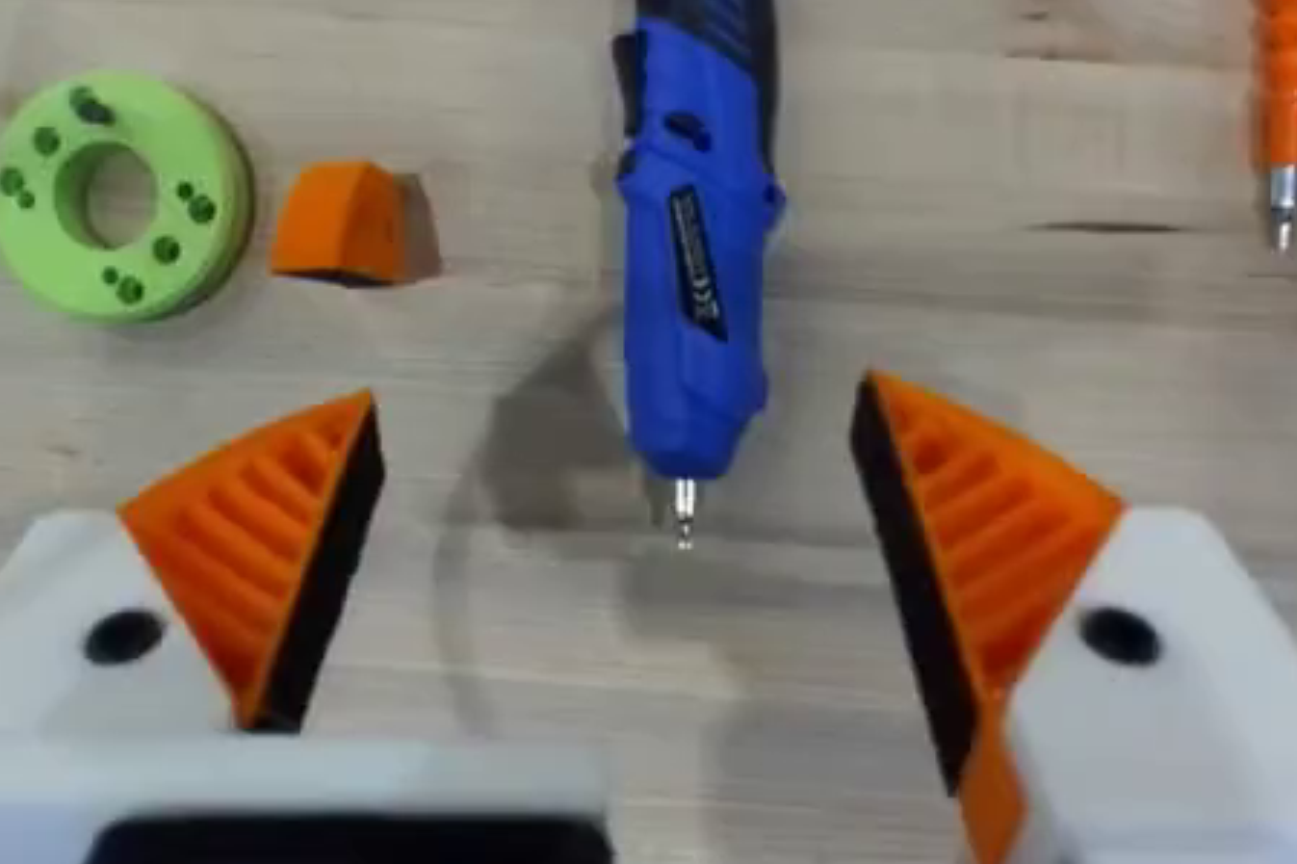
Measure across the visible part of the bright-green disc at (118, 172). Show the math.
Real size: about 8.7 cm
Edges: (118, 73), (118, 322)
Size in the image = 322 - 73 = 249 px
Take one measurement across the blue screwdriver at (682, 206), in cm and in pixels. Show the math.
Real size: about 5.3 cm
Edges: (628, 209), (781, 203)
Size in the image = sqrt((781 - 628)^2 + (209 - 203)^2) = 153 px
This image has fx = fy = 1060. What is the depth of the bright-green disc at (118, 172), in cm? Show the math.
Distance from the camera = focal length * real size / size in the image = 1060 * 8.7 / 249 = 37.0 cm
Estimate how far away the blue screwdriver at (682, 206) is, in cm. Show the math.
Distance from the camera = focal length * real size / size in the image = 1060 * 5.3 / 153 = 36.7 cm
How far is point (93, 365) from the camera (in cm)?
39.3
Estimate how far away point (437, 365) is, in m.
0.388
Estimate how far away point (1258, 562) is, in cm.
37.7
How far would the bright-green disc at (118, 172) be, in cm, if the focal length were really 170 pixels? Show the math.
Distance from the camera = focal length * real size / size in the image = 170 * 8.7 / 249 = 5.9 cm
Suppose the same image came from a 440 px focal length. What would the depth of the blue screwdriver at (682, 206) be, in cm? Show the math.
Distance from the camera = focal length * real size / size in the image = 440 * 5.3 / 153 = 15.2 cm
